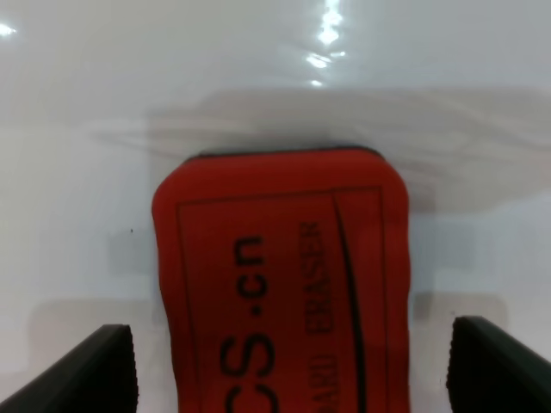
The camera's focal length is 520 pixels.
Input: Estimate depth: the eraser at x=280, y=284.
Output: It's roughly 4.6 in from the lens.
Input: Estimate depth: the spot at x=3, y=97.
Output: It's roughly 5.1 in from the lens.
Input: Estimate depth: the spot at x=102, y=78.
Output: It's roughly 5.1 in from the lens.
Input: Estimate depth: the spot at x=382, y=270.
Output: It's roughly 4.7 in from the lens.
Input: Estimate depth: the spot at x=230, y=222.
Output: It's roughly 4.6 in from the lens.
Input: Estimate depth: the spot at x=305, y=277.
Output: It's roughly 4.6 in from the lens.
